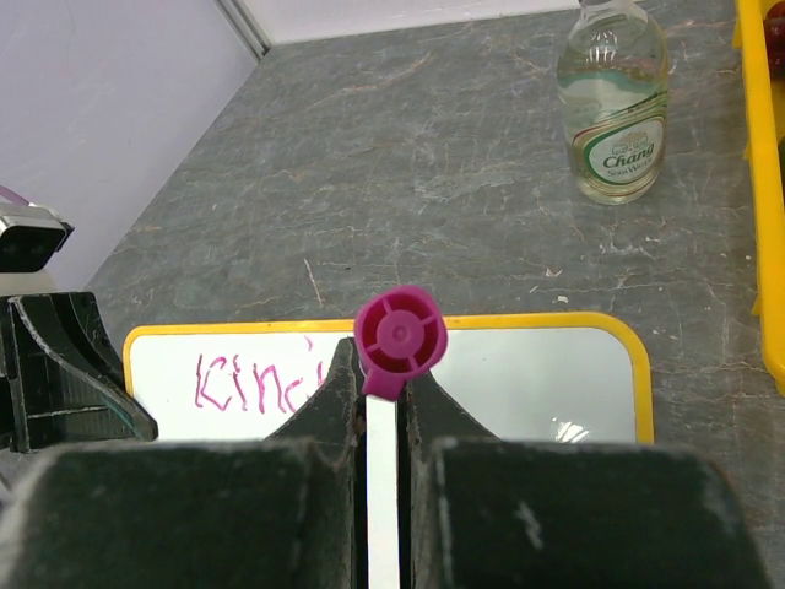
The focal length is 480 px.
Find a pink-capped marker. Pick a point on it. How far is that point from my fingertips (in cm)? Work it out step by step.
Where the fingertips would meet: at (383, 354), depth: about 14.9 cm
Pink-capped marker: at (399, 328), depth: about 9.0 cm
Ahead = object depth - fingertip depth = 9.0 - 14.9 = -5.9 cm
Right of the fingertips: about 0.4 cm
Down from the fingertips: about -1.2 cm
Distance = sqrt(ahead^2 + right^2 + down^2) = sqrt((-5.9)^2 + 0.4^2 + (-1.2)^2) = 6.0 cm
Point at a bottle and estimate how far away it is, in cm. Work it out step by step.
Location: (611, 73)
Edges: (561, 102), (666, 102)
Apparent span = 666 - 561 = 105 px
Physical span: about 6.4 cm
Distance from the camera = focal length * physical span / apparent span = 480 * 6.4 / 105 = 29.3 cm
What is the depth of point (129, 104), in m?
0.711
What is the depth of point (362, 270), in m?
0.445
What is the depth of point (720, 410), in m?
0.271
